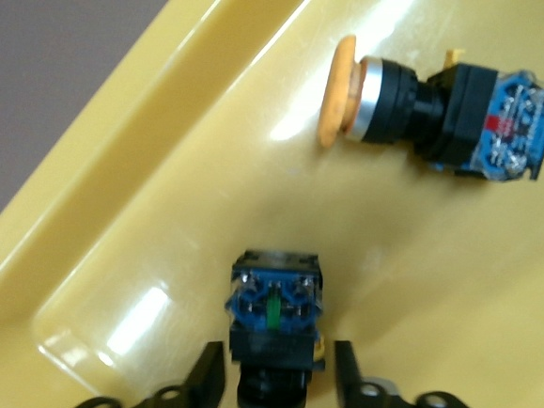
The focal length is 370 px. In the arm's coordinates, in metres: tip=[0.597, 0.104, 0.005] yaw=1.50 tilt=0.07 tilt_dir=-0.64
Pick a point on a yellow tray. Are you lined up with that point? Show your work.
Yellow tray: at (462, 291)
Spot straight below the gripper: (278, 359)
Gap right in the picture ≈ 0.083 m
Gap up in the picture ≈ 0.028 m
Picture right, in the arm's axes = (cos(yaw), sin(yaw)) = (cos(1.50), sin(1.50)) = (0.071, 0.997)
Picture up, in the arm's axes = (-sin(yaw), cos(yaw)) = (-0.997, 0.071)
Move = gap right × picture right + gap up × picture up = 0.083 × (0.071, 0.997) + 0.028 × (-0.997, 0.071) = (-0.022, 0.085) m
New position = tip + move = (0.597, 0.104) + (-0.022, 0.085) = (0.575, 0.189) m
Distance to move = √((-0.022)² + 0.085²) = 0.088 m
Lined up (within 0.02 m)? 0.088 ≥ 0.02, so no
